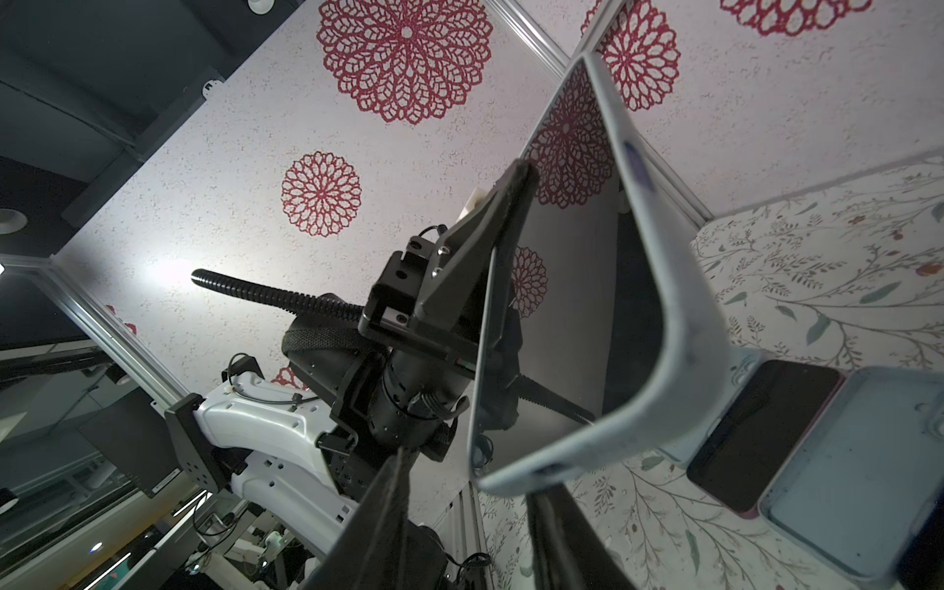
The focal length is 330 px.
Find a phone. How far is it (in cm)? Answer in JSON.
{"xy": [781, 400], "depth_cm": 30.7}
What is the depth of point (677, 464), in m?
0.35
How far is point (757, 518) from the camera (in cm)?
26.4
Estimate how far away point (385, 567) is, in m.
0.07
